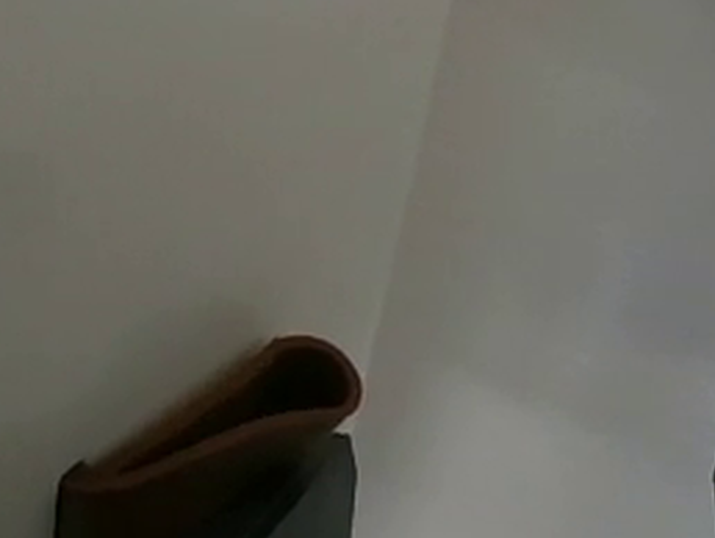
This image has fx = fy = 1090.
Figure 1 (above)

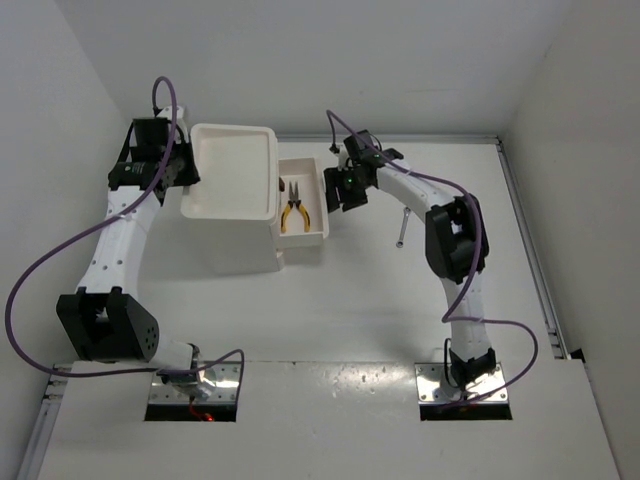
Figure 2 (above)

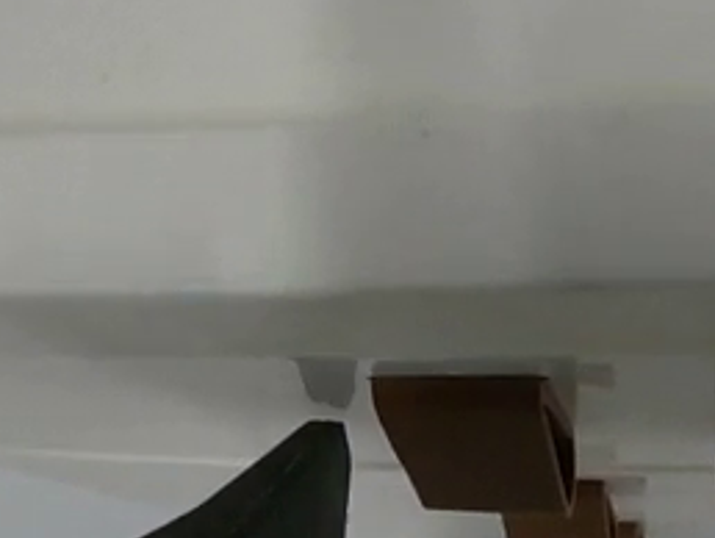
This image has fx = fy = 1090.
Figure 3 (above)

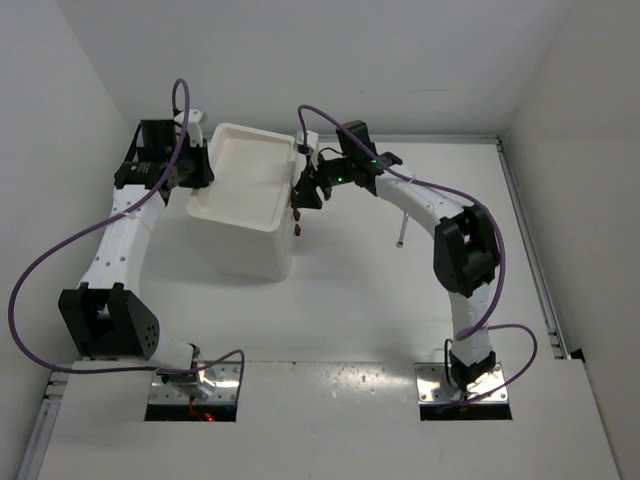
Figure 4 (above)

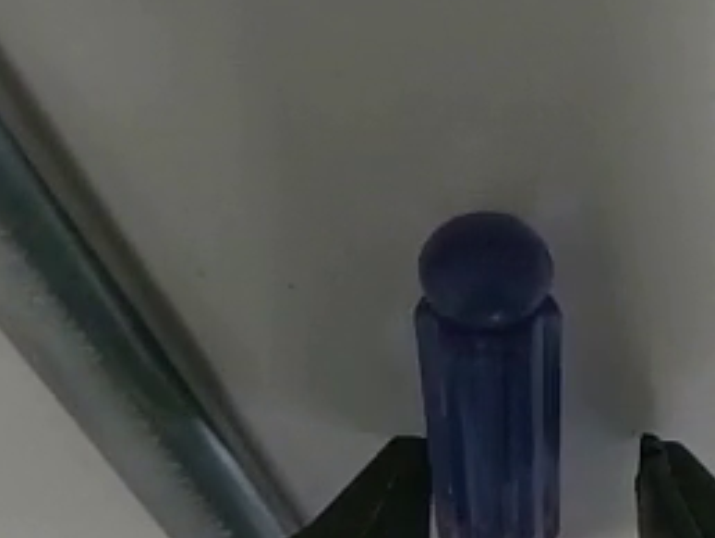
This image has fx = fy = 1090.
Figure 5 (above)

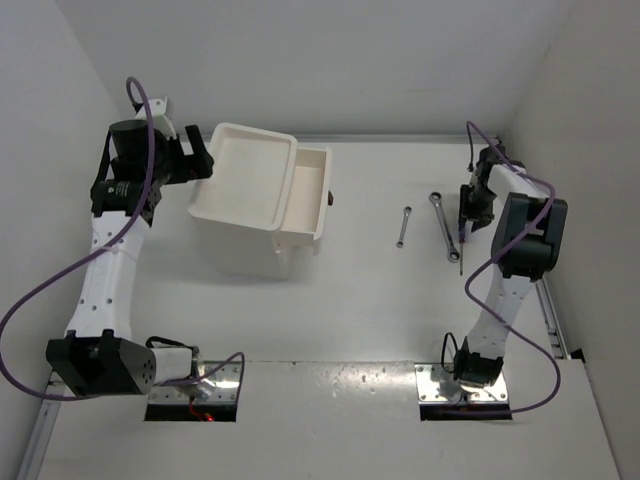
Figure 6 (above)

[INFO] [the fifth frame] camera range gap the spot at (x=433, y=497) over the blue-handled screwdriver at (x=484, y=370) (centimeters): 2.1
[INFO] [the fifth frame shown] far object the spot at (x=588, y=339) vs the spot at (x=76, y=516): spot at (x=76, y=516)
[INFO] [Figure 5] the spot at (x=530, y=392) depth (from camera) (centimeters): 12.7
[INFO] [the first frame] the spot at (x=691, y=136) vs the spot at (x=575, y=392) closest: spot at (x=691, y=136)
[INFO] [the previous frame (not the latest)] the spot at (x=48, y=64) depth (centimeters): 12.5
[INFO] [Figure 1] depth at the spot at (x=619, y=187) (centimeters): 20.2
